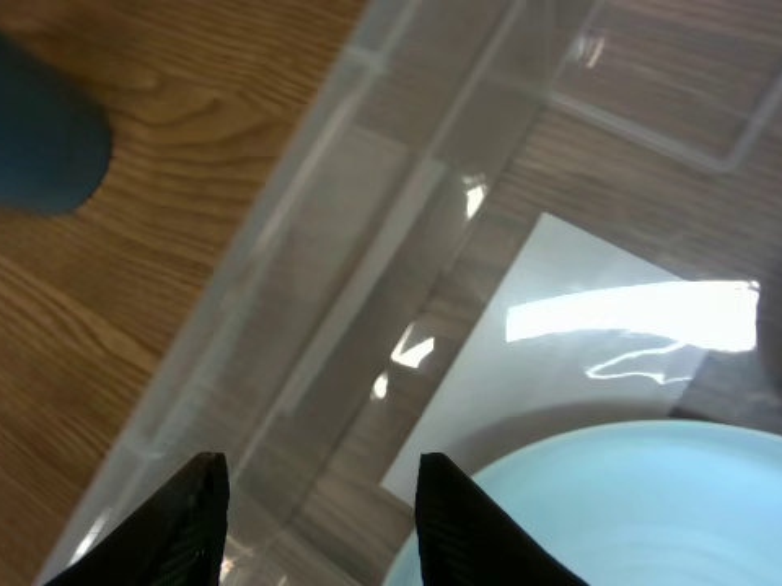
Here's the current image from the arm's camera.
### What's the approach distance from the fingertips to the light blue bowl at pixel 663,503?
54 mm.

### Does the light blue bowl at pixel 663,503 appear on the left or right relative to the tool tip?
Right.

